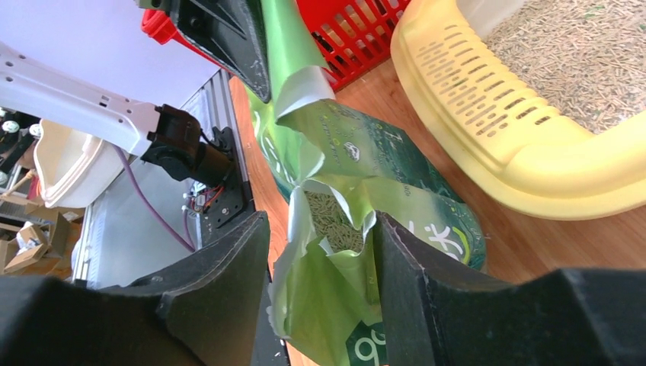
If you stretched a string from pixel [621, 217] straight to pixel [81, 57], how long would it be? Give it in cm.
87.0 centimeters
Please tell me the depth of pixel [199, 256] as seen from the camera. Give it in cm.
9.5 centimeters
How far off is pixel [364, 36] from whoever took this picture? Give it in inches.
16.1 inches
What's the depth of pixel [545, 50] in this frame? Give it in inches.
12.7 inches
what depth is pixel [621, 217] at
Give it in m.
0.246 meters
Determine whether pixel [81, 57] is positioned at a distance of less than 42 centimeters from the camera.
Nope
